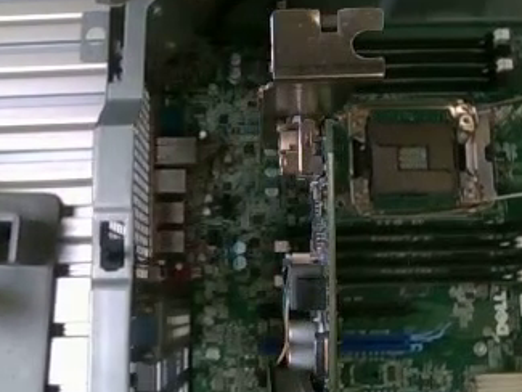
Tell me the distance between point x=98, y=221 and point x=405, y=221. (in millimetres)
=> 215 mm.
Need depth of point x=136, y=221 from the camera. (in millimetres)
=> 264 mm.
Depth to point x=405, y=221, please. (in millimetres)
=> 401 mm.
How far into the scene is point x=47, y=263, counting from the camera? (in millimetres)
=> 412 mm.
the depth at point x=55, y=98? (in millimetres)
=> 436 mm.
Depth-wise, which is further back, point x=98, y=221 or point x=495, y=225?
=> Point x=495, y=225.
